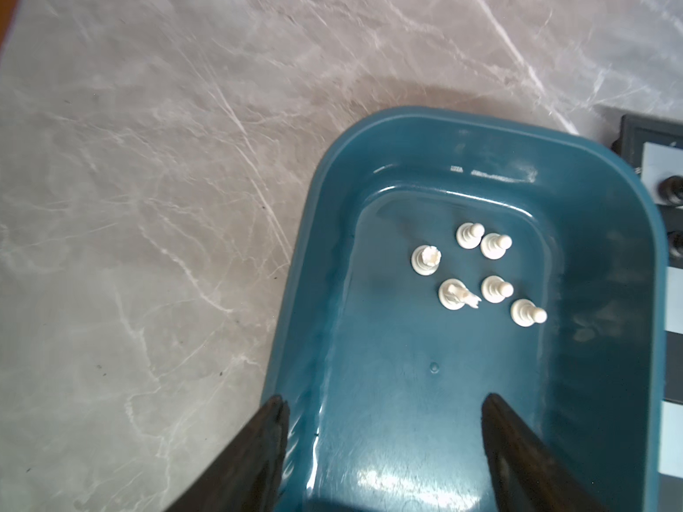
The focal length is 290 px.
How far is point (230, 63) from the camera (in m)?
0.214
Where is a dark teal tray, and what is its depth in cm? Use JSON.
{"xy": [420, 170], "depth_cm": 18.0}
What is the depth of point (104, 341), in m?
0.189
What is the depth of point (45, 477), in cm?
17.8
